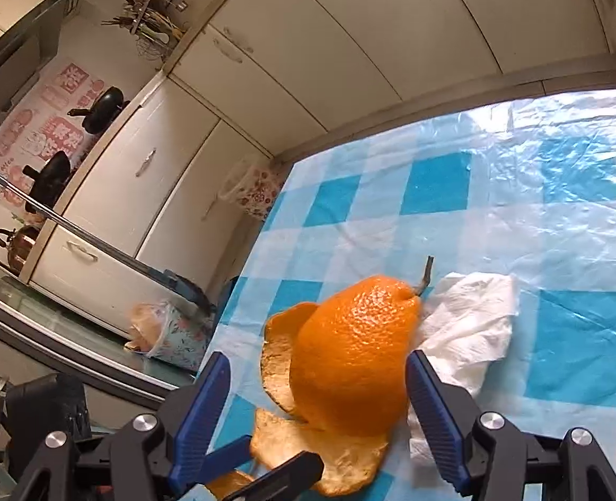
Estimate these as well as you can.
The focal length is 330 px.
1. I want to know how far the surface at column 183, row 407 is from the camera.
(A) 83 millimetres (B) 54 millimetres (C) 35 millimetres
(A) 83 millimetres
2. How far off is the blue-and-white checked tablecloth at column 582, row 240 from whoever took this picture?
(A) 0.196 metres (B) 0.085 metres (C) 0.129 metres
(C) 0.129 metres
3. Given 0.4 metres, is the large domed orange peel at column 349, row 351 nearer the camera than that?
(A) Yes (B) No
(A) Yes
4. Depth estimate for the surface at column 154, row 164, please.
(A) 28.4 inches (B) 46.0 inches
(B) 46.0 inches
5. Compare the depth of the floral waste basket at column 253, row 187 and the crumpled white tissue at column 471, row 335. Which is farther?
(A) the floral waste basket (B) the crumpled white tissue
(A) the floral waste basket
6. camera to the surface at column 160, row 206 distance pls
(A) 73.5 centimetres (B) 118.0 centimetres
(B) 118.0 centimetres
